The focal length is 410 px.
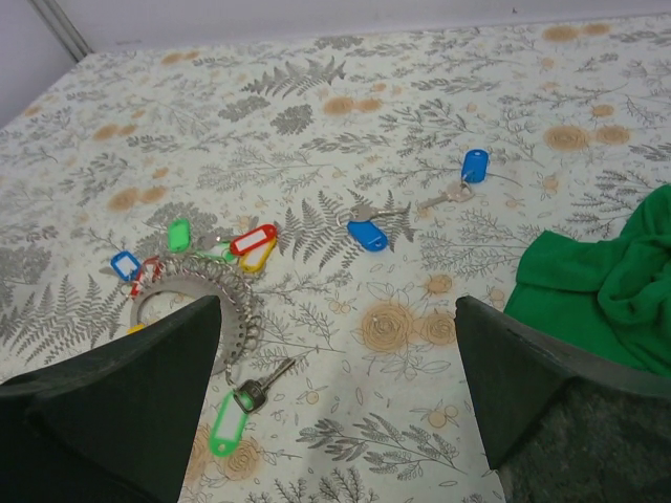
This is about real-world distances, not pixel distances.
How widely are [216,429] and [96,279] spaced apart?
22.7 cm

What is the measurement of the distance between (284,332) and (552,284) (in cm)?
20.9

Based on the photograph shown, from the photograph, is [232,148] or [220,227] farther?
[232,148]

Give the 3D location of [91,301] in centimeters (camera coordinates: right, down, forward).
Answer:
(-24.5, 4.5, 40.3)

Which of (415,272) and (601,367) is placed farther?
(415,272)

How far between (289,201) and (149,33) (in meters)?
0.57

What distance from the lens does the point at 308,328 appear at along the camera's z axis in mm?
335

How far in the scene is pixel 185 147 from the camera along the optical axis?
0.53 metres

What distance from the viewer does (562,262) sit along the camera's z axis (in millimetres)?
301

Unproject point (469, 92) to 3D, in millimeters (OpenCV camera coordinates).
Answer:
(151, -191, 476)

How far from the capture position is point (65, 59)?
0.82 meters

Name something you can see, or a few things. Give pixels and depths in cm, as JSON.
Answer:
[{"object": "green-tagged key", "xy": [225, 422], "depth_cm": 30.1}]

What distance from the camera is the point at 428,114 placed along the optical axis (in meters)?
0.47

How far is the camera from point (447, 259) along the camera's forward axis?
346 millimetres

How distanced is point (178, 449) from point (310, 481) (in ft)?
0.60

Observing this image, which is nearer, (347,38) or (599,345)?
(599,345)

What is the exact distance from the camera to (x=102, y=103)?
665 millimetres

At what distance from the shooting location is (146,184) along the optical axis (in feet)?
1.64
